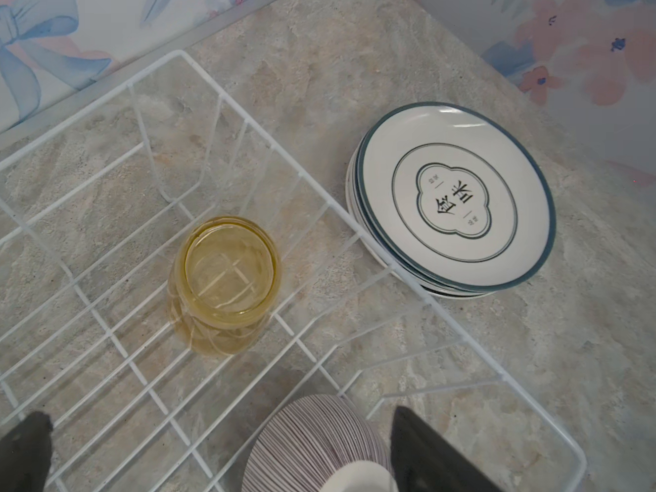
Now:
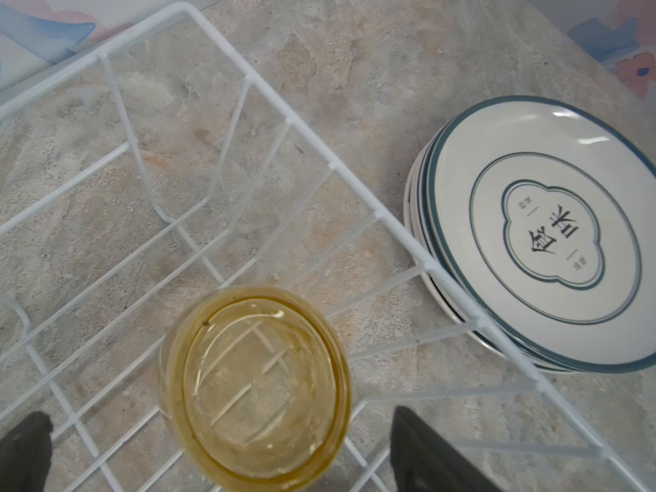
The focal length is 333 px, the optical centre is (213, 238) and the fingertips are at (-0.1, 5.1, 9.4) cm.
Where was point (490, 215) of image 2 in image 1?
[407, 189]
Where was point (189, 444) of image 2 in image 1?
[189, 303]
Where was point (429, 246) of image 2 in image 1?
[360, 211]
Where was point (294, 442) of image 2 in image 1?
[249, 300]
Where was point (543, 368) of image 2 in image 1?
[449, 296]
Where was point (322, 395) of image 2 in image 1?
[265, 276]
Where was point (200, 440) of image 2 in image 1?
[195, 301]
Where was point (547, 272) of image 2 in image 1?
[448, 227]
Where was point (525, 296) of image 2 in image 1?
[433, 245]
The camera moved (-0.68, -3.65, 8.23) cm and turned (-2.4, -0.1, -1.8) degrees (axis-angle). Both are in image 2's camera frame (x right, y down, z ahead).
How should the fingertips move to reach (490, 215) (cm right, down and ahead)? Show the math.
Match in image 1: (407, 189)
Lens distortion: small
With the camera's turn undone = (407, 189) rotated by (2.4, 0.1, 1.8) degrees = (411, 181)
Shift in x = 411 − 490 = -79 px
Pixels from centre = 411 − 213 = 198 px
Depth = (focal length × move right − pixels from centre × move ahead) ÷ shift = (333 × (-0.68) − 198 × 8.23) ÷ (-79) = (-226.44 − 1629.54) ÷ (-79) = -1855.98 ÷ (-79) = 23.5 cm
Right of the camera = (x − centre x) × depth ÷ focal length = (490 − 213) × 23.5 ÷ 333 = 19.5 cm
Down from the camera = (y − centre y) × depth ÷ focal length = (215 − 238) × 23.5 ÷ 333 = -1.6 cm
From the fingertips = (right, down, depth) − fingertips = (19.5, -1.6, 23.5) − (-0.1, 5.1, 9.4) = (19.6, -6.7, 14.1) cm
Would the fingertips close on that exact spot? no
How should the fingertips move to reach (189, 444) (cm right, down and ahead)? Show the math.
Match in image 1: (189, 303)
Lens distortion: small
With the camera's turn undone = (189, 303) rotated by (2.4, 0.1, 1.8) degrees = (188, 288)
Shift in y = 288 − 444 = -156 px
Pixels from centre = 288 − 238 = 50 px
Depth = (focal length × move down − pixels from centre × move ahead) ÷ shift = (333 × (-3.65) − 50 × 8.23) ÷ (-156) = (-1215.45 − 411.5) ÷ (-156) = -1626.95 ÷ (-156) = 10.4 cm
Right of the camera ≈ -0.8 cm
Down from the camera ≈ 6.0 cm
From the fingertips = (right, down, depth) − fingertips = (-0.8, 6.0, 10.4) − (-0.1, 5.1, 9.4) = (-0.7, 0.9, 1.0) cm
Would the fingertips close on that exact spot? maybe
